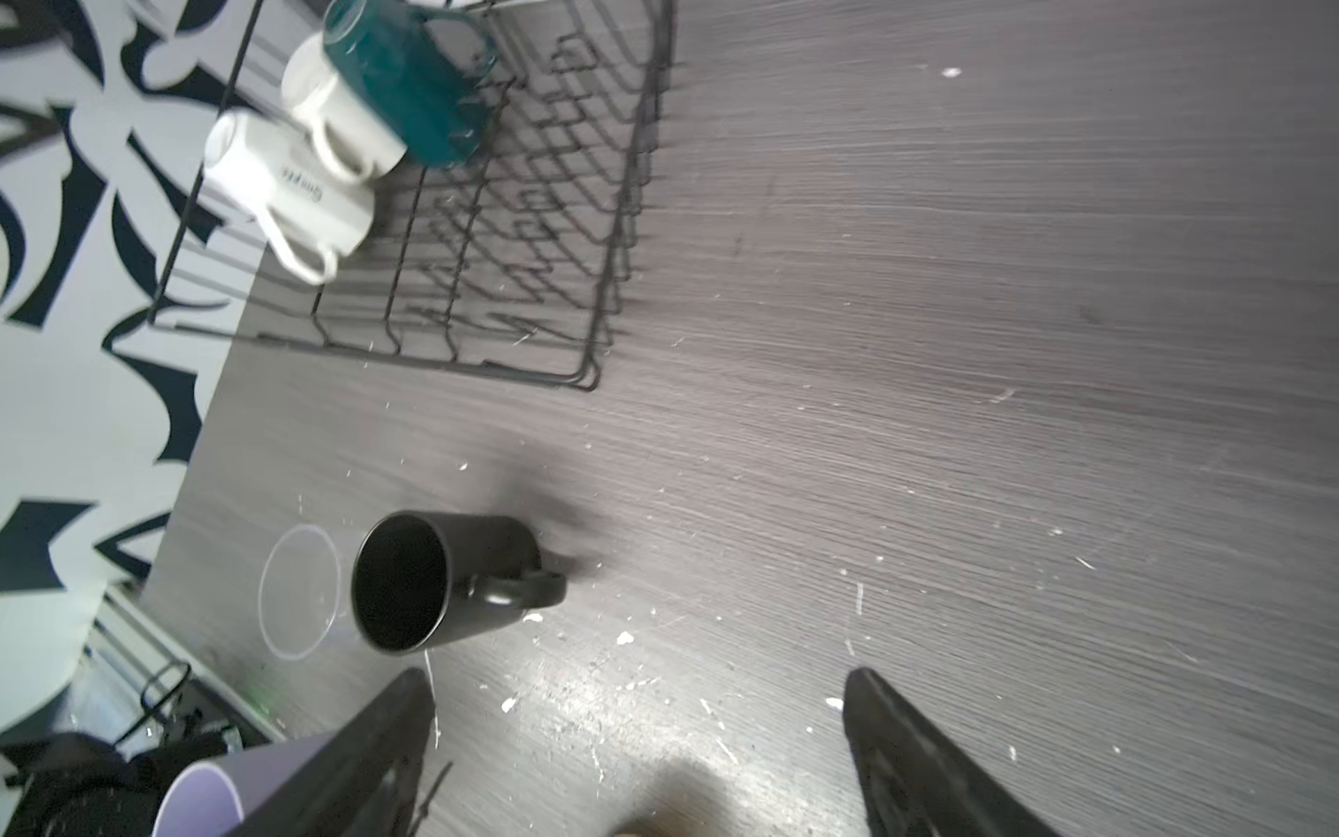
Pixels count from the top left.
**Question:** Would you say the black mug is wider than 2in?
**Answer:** Yes

